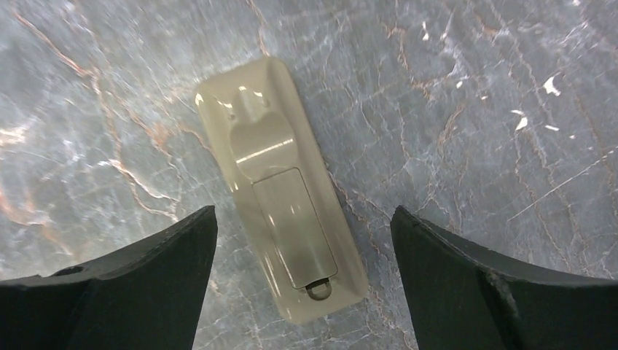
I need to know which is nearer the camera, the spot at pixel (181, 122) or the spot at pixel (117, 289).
spot at pixel (117, 289)
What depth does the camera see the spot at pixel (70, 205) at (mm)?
168
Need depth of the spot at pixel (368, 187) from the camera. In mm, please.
173
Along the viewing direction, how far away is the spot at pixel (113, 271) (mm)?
74
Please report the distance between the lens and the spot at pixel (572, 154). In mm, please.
176
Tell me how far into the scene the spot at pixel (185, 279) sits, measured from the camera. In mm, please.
109
